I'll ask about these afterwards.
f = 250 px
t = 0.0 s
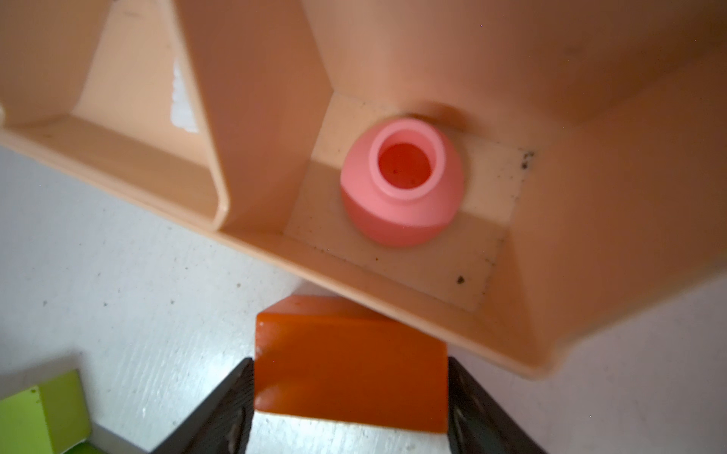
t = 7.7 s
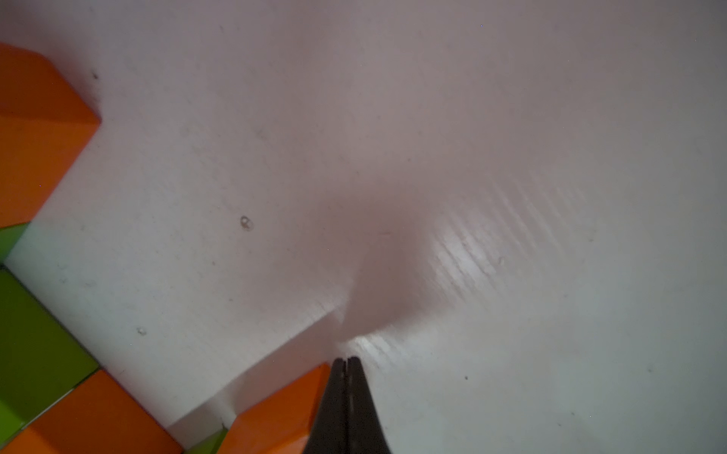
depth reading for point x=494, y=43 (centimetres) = 8
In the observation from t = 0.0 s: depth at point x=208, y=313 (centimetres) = 12
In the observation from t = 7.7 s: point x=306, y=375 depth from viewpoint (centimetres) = 12
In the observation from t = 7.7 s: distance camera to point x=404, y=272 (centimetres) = 10
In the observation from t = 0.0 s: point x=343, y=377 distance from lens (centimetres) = 7
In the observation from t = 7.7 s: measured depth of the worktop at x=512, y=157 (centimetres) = 8
